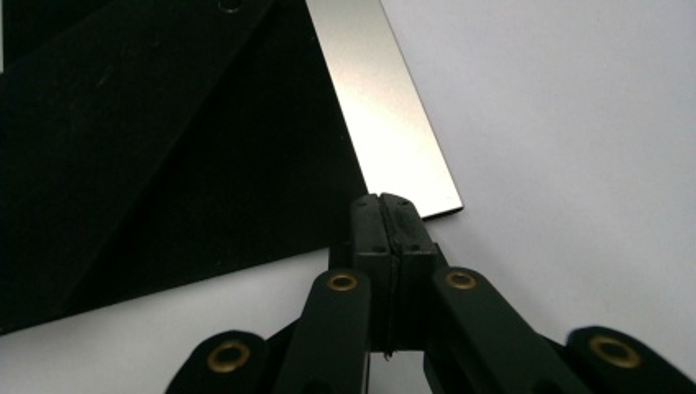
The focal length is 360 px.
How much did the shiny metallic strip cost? Can't tell from the photo.
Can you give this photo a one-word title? Gripper
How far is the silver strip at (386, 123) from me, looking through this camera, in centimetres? That's 12.7 centimetres.
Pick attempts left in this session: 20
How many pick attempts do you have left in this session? 20 pick attempts
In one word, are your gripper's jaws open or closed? Closed
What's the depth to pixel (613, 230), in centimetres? Roughly 12.4 centimetres from the viewpoint.
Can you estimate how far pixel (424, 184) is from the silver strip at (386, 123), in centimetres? 2.6 centimetres or so.
